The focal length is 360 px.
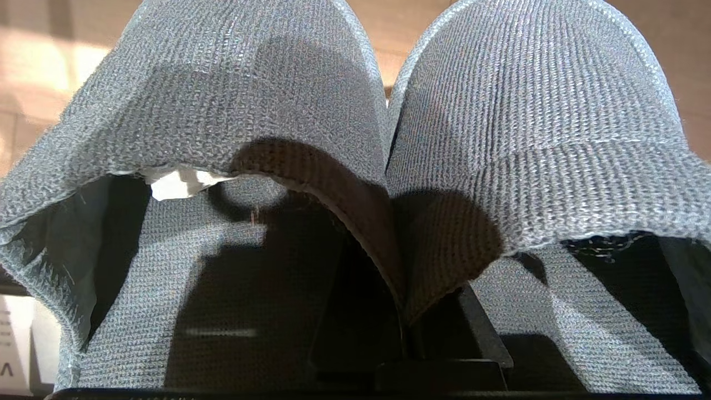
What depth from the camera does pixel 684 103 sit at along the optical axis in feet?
1.777

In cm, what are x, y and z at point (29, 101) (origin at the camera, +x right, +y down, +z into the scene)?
(-48.5, -14.5, 52.5)

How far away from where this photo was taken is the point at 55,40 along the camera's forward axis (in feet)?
1.691

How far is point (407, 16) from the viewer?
1.708 feet

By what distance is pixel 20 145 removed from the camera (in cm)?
53.2

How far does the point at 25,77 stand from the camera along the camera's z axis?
20.49 inches

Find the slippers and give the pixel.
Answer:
[379,128]

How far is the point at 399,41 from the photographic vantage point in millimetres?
525

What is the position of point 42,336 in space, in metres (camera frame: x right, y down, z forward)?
(-0.281, 0.122, 0.316)

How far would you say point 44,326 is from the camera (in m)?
0.315

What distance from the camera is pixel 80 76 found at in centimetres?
52.1
